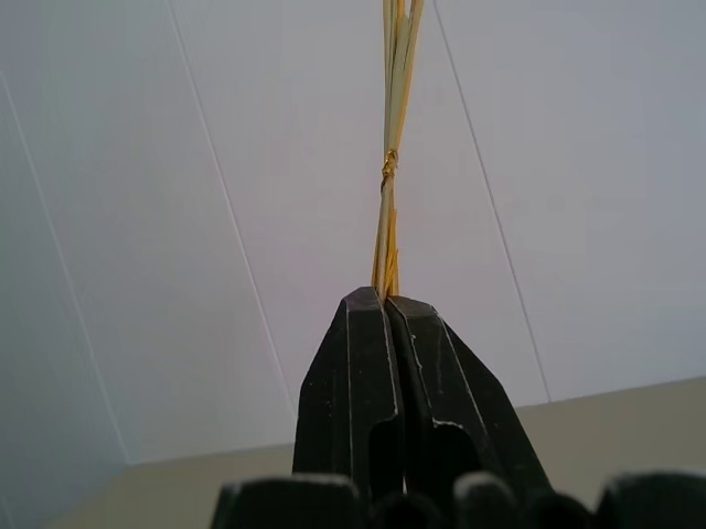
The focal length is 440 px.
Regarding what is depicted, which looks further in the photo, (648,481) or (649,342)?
(649,342)

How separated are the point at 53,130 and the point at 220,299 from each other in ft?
1.466

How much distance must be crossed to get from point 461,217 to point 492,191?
57mm

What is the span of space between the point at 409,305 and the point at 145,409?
0.929 m

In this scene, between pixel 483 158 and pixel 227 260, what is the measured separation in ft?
1.476

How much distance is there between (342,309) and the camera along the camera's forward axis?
0.081 m

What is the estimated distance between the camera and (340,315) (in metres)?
0.080

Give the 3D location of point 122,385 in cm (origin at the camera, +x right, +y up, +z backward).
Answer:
(-45.1, -24.6, -87.0)

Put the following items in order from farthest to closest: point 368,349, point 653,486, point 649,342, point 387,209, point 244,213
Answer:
point 244,213 → point 649,342 → point 387,209 → point 368,349 → point 653,486

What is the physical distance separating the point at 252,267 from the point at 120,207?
27.5 centimetres

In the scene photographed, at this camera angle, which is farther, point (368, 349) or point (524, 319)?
point (524, 319)

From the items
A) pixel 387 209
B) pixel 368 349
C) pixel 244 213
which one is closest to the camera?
pixel 368 349

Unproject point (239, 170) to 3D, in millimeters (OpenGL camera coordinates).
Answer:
(-179, 155, -726)

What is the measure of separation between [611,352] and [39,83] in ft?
3.484

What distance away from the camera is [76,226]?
826 millimetres

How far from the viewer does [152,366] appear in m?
0.841

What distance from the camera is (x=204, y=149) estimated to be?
730 millimetres

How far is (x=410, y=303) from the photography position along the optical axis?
8.5 cm

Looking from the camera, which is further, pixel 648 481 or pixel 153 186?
pixel 153 186

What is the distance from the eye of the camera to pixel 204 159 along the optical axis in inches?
28.87

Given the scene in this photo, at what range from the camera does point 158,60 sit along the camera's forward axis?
723mm

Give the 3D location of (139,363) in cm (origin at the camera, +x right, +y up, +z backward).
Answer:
(-40.7, -19.6, -84.9)

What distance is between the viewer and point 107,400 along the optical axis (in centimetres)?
88.9
